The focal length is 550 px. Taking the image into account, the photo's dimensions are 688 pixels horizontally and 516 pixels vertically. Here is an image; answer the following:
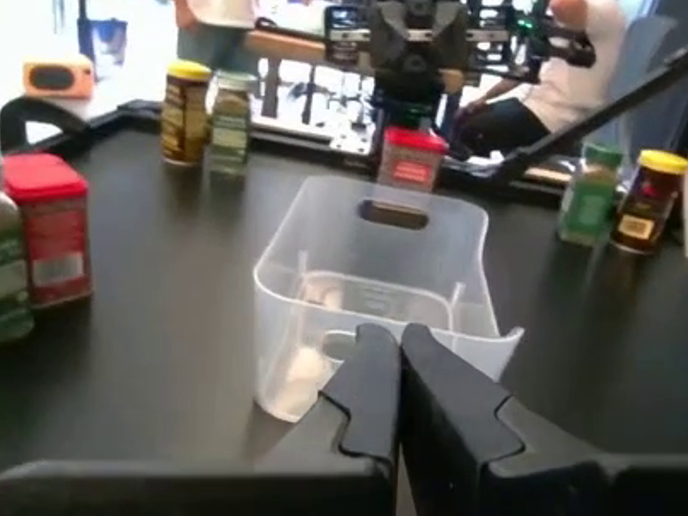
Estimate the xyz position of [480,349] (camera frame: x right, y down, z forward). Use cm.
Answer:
(7.2, 4.8, 29.0)

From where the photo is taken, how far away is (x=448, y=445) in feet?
0.228

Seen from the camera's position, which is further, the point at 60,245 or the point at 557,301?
the point at 557,301

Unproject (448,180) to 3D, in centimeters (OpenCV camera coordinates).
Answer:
(15.5, -11.6, 82.4)

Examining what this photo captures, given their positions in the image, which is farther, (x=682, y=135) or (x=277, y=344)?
(x=682, y=135)

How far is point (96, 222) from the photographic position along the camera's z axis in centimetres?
52.9

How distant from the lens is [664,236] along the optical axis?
754 mm

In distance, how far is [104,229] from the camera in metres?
0.522

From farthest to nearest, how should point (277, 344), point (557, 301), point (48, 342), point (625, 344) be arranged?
point (557, 301)
point (625, 344)
point (48, 342)
point (277, 344)

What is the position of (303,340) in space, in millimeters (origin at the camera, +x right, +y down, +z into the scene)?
(-22, 44, 293)

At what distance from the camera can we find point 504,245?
0.649 m

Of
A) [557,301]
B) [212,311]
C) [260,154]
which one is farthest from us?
[260,154]

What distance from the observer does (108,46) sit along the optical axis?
350.6cm

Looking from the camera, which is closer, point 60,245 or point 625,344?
point 60,245

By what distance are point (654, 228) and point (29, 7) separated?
3.949m

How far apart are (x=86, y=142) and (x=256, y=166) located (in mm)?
215

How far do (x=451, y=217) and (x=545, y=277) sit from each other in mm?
193

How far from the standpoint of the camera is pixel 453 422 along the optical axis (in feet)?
0.221

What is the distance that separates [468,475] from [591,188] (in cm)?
68.1

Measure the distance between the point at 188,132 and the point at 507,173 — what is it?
454mm

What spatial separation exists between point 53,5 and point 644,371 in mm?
3999

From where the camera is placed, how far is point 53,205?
370 millimetres

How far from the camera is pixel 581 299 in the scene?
1.850 feet
